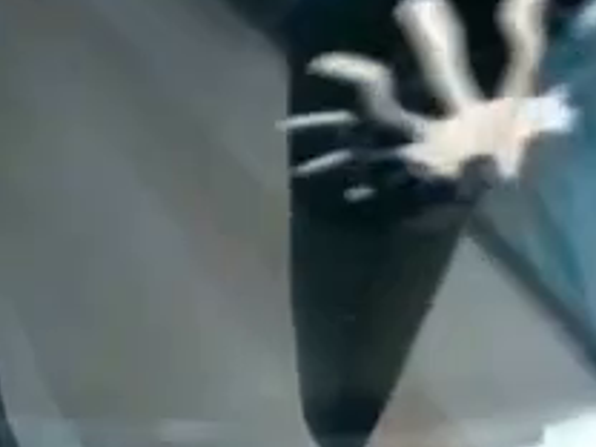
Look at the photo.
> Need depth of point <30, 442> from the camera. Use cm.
The depth is 10.1 cm.
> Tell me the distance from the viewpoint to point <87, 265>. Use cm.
10.3 cm.
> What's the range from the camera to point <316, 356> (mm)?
Somewhere near 123 mm.
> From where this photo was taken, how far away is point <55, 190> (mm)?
It's about 101 mm away.
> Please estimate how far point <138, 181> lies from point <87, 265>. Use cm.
Straight line: 1.1 cm.
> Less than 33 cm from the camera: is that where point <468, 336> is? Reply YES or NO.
YES
